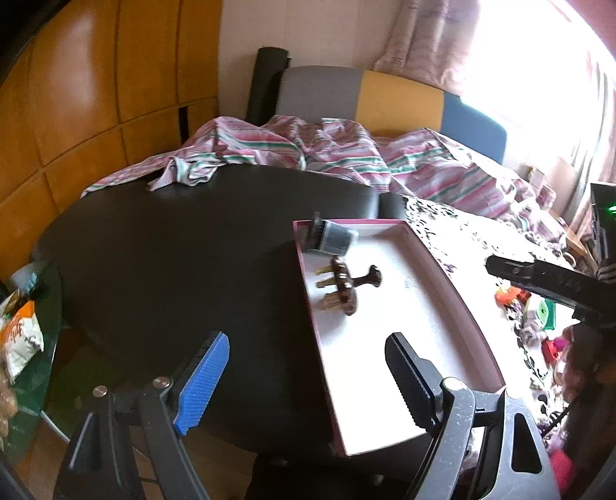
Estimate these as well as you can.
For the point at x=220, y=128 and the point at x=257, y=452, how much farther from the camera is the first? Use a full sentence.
Taking the point at x=257, y=452 as the reference, the point at x=220, y=128 is farther away by 0.471 m.
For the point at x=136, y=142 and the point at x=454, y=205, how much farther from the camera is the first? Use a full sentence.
Taking the point at x=454, y=205 as the reference, the point at x=136, y=142 is farther away by 0.099 m.
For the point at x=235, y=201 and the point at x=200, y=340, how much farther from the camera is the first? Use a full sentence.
Taking the point at x=200, y=340 as the reference, the point at x=235, y=201 is farther away by 0.213 m.
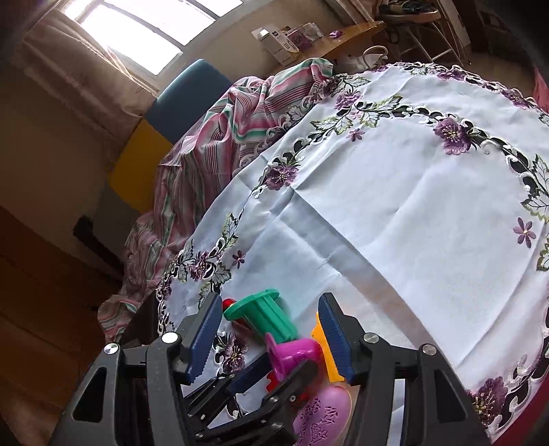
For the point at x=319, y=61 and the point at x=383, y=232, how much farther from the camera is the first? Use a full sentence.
Taking the point at x=383, y=232 as the reference, the point at x=319, y=61 is farther away by 0.172 m.
